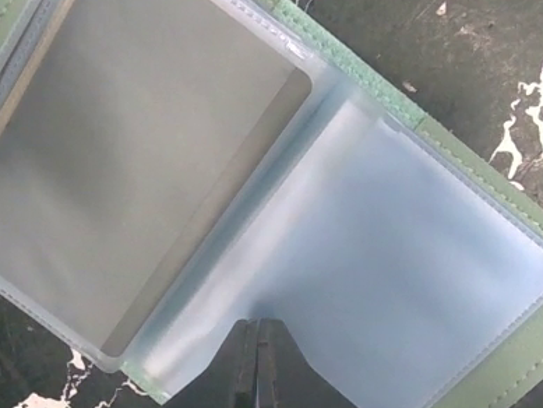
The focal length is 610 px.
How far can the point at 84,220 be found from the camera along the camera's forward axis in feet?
0.48

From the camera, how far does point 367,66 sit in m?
0.14

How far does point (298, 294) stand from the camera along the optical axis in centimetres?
14.4

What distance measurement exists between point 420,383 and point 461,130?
0.194 feet

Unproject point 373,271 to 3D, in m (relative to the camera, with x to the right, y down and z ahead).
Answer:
(0.023, 0.016, 0.138)

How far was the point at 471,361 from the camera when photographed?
0.443ft

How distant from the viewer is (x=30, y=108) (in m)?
0.14

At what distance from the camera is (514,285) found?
0.13 meters

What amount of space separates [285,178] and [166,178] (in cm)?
2.7

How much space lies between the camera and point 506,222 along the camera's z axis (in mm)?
128

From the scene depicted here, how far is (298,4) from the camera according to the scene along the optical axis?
144 mm

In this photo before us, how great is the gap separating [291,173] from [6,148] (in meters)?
0.07

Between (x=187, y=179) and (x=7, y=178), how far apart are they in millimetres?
46

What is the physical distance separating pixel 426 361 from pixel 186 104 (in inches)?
3.15

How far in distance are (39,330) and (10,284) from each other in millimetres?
27

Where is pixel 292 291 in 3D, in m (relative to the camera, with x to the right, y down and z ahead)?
(0.005, 0.021, 0.144)

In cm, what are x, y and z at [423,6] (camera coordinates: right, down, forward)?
(3.4, -4.3, 13.8)

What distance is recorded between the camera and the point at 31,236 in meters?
0.15
